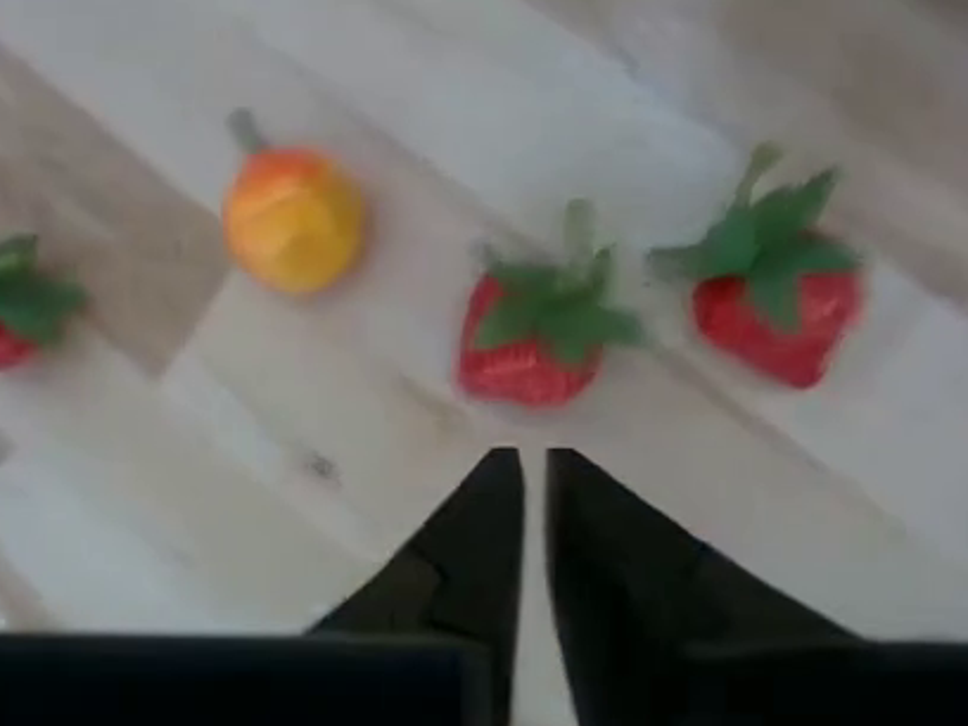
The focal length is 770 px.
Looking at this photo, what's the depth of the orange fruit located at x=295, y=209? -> 167 millimetres.
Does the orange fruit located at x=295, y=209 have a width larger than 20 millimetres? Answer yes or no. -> Yes.
